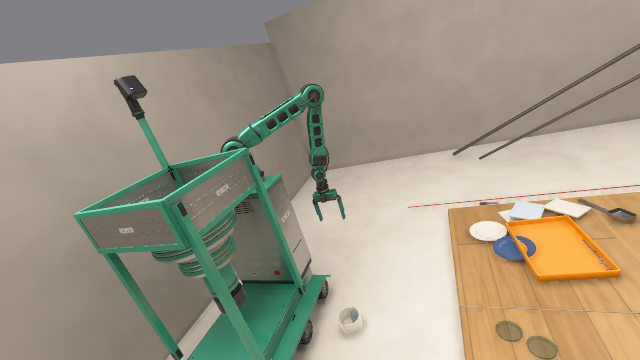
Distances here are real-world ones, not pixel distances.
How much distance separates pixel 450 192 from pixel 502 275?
39.24 inches

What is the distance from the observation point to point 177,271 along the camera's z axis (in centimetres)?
175.5

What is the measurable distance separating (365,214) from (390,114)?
4.224 feet

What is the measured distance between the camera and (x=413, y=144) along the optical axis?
317.2 cm

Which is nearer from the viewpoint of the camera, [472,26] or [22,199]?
[22,199]

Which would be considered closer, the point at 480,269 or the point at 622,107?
the point at 480,269

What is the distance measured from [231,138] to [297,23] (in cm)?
218.5

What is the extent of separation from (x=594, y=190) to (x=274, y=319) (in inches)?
82.34

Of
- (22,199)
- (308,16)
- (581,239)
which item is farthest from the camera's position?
(308,16)

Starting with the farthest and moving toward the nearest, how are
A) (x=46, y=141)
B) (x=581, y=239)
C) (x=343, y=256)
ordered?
1. (x=343, y=256)
2. (x=581, y=239)
3. (x=46, y=141)

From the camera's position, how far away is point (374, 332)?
1375 mm

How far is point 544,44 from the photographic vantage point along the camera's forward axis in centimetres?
244.7

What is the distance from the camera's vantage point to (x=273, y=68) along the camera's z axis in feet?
10.353

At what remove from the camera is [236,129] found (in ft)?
8.018

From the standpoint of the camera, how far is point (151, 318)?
1194mm

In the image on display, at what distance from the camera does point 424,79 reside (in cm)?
285.3

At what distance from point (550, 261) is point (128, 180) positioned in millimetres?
2184

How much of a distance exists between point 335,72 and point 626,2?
7.743 ft

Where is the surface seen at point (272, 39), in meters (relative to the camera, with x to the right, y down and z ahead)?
(-0.522, -1.543, 3.150)

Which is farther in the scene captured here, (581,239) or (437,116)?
(437,116)

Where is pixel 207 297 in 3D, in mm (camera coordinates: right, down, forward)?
(-758, 791, 1931)

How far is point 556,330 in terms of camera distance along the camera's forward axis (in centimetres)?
109.4

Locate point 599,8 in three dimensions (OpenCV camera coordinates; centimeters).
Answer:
(219.0, -134.4, 224.7)
